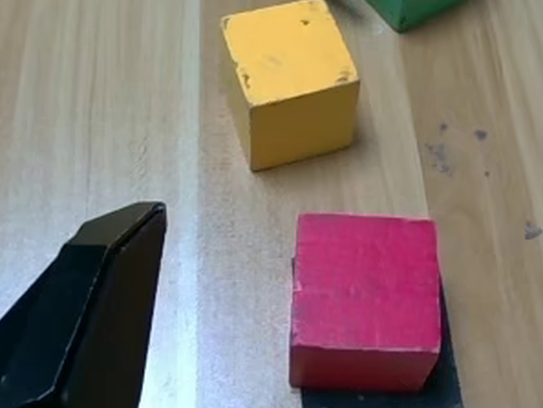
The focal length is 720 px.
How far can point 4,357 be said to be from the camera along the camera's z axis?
0.280ft

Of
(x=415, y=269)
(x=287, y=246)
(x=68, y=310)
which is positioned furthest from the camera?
(x=287, y=246)

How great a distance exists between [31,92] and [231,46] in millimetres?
85

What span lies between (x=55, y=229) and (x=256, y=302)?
0.242 feet

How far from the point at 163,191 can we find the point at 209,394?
0.245 feet

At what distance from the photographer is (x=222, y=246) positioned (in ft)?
0.811

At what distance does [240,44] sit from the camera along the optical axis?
24.5cm

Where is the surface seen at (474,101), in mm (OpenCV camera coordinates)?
(79, -40, 277)

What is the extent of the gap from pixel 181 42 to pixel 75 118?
0.053 metres

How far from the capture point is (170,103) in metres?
0.277

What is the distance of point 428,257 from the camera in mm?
204

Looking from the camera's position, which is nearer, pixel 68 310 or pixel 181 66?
pixel 68 310

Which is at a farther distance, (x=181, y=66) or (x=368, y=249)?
(x=181, y=66)

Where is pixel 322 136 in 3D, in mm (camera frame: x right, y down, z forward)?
(18, -24, 256)

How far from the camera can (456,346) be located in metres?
0.227

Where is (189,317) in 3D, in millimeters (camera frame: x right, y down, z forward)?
(-26, 36, 234)

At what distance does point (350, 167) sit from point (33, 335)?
0.186 meters

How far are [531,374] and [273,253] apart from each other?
0.300 feet

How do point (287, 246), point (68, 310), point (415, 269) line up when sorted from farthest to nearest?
point (287, 246), point (415, 269), point (68, 310)

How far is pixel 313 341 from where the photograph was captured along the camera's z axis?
19.1 cm

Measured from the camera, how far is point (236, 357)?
22.7cm

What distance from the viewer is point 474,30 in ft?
0.971

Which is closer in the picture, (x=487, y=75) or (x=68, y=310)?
(x=68, y=310)
